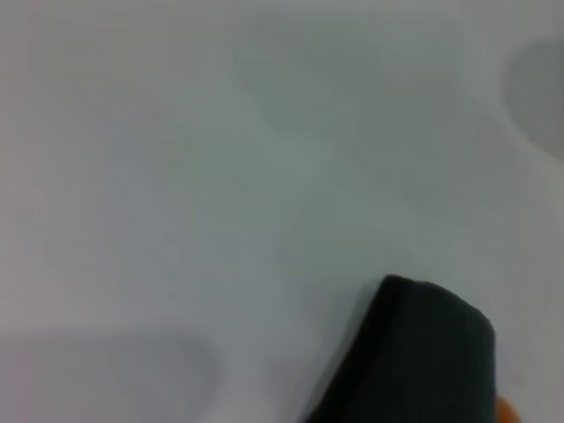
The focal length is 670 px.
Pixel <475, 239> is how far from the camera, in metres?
Approximately 0.255 metres.
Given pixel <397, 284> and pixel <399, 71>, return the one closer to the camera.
Pixel <397, 284> is in front.
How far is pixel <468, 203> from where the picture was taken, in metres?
That's 0.261 metres.
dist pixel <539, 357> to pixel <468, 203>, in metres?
approx 0.062 metres
